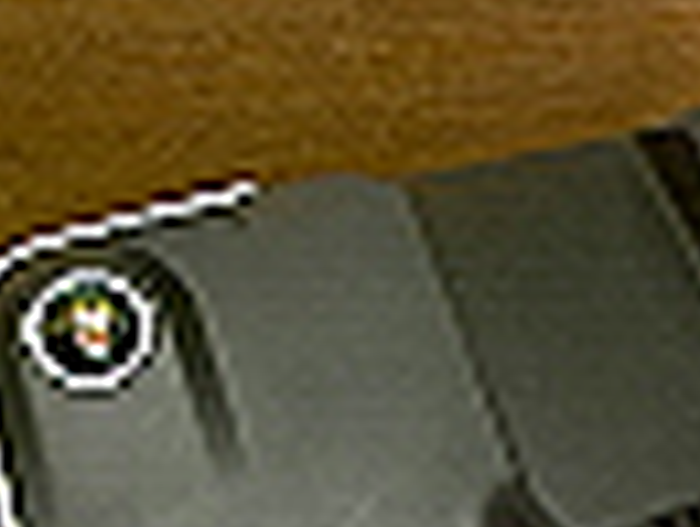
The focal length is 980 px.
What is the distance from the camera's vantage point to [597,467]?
20.00 inches

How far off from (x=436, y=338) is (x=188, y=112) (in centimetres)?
27.7

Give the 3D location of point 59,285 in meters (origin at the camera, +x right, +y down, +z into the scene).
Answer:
(-0.129, 0.011, 0.472)

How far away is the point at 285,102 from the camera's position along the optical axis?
713 mm

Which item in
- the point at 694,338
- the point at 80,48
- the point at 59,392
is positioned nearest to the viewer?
the point at 59,392

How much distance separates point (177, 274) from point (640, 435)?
0.259 meters

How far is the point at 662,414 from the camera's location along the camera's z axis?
529 millimetres

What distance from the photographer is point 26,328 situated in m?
0.463

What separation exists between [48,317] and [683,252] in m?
0.362

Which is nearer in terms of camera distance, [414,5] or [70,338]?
[70,338]

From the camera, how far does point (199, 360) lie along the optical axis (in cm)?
47.5

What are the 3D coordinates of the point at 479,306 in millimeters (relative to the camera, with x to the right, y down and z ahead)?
(74, 24, 552)

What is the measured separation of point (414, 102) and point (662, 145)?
0.182m

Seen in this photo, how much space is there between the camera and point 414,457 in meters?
0.468

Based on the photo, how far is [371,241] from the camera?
517mm

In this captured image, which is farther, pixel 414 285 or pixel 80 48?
pixel 80 48

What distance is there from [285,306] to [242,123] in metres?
0.229

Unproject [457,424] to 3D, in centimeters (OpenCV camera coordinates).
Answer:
(5.3, 8.0, 47.7)

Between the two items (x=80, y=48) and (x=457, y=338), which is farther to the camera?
(x=80, y=48)

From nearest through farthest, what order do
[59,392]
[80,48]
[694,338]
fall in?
[59,392], [694,338], [80,48]

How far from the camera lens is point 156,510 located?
446 millimetres

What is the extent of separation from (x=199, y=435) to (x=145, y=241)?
3.94 inches

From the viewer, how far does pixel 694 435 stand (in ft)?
1.719
